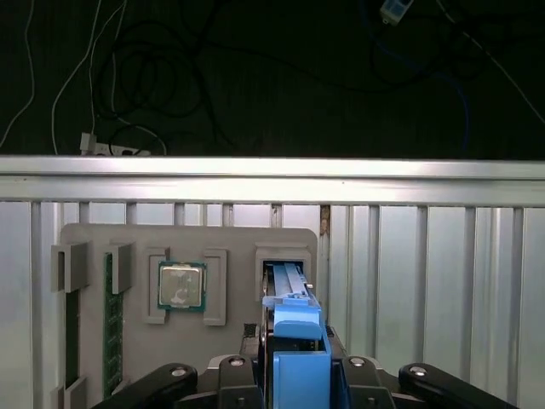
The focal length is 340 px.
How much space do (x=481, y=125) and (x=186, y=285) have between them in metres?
1.167

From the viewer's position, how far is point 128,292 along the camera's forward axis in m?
0.268

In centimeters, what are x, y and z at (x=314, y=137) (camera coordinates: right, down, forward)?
(13.7, -23.1, 109.3)

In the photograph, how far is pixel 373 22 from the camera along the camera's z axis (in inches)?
42.32

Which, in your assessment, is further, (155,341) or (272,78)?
(272,78)

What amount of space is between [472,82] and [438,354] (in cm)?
109.1

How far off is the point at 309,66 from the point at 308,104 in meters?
0.120

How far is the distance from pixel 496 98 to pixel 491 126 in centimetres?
9.2

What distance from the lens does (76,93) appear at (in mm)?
1113

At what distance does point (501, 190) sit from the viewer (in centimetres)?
27.3

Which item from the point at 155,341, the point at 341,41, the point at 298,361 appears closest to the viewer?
the point at 298,361

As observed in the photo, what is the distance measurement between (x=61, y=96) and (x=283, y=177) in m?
1.157

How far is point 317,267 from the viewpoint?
27.9 cm

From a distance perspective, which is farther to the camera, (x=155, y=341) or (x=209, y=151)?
(x=209, y=151)

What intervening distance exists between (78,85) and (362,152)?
96.6 centimetres

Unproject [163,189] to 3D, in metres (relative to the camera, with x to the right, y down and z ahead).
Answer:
(-0.089, -0.016, 0.275)

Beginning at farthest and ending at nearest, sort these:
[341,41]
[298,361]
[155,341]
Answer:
[341,41] > [155,341] > [298,361]

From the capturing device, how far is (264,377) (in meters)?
0.120

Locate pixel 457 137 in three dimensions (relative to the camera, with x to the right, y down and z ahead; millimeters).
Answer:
(605, -233, 1091)

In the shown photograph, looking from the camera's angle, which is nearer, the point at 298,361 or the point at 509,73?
the point at 298,361

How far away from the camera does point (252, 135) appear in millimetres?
1096

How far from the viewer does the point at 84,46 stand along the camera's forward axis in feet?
3.631

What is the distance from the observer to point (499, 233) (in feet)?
0.903
